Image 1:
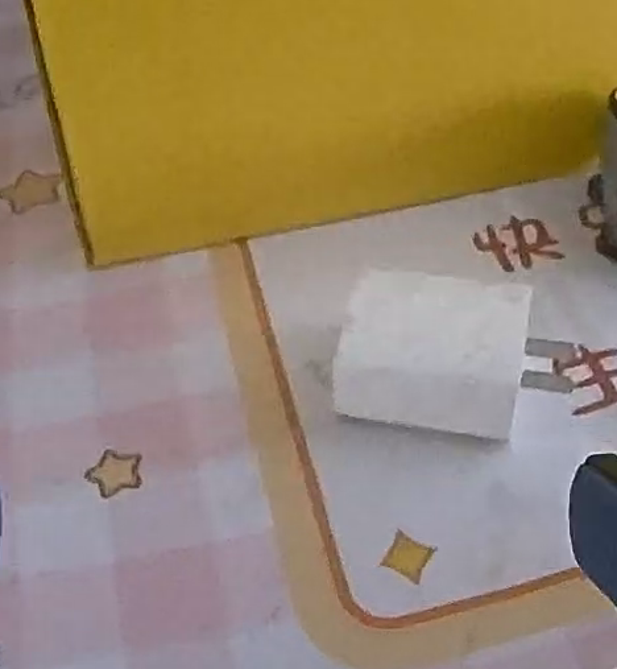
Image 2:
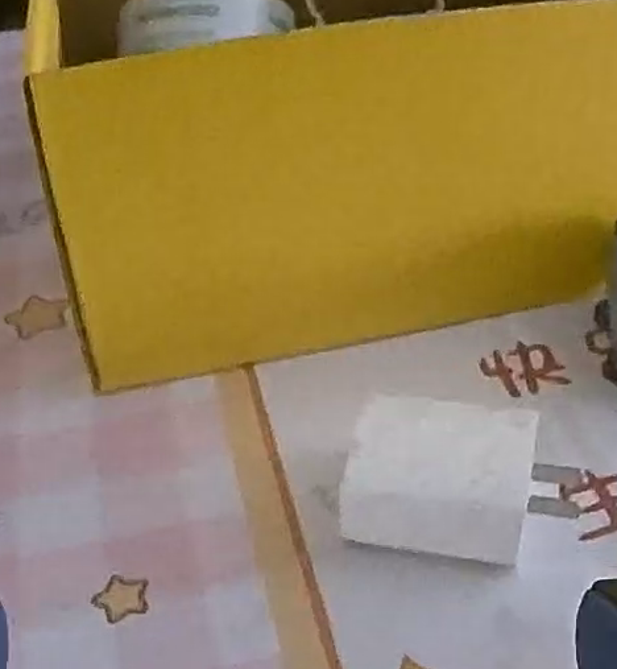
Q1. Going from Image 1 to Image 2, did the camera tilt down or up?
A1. up

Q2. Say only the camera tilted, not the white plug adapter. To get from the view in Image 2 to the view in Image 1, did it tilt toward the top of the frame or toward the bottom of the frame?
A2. toward the bottom of the frame

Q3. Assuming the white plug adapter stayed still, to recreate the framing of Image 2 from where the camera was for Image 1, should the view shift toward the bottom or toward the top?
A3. toward the top

